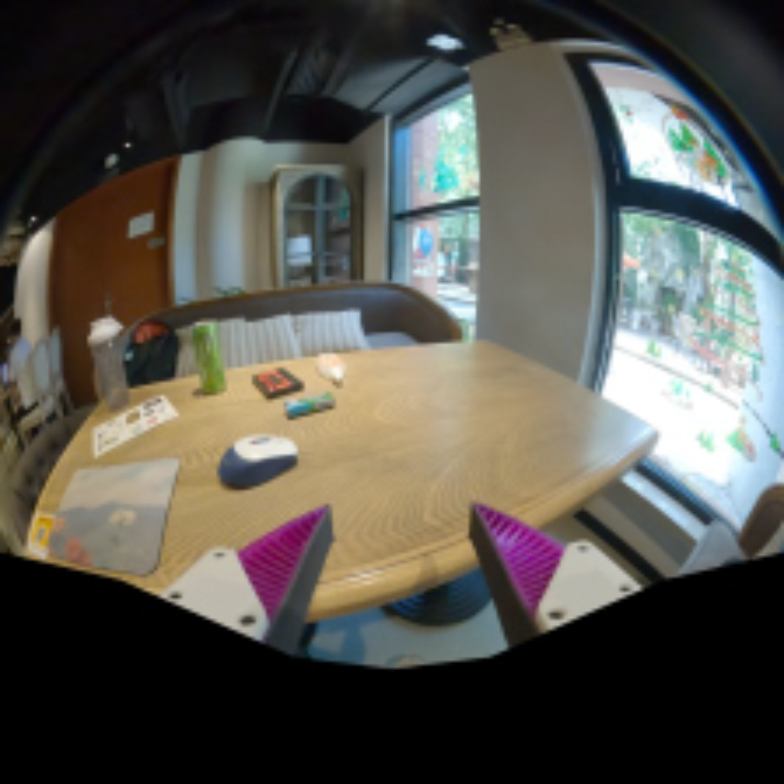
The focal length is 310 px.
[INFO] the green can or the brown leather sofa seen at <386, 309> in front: The green can
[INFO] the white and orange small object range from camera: 0.662 metres
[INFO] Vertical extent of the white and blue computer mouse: 0.033 metres
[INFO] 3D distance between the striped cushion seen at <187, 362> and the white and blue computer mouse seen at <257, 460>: 1.241 metres
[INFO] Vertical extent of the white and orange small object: 0.022 metres
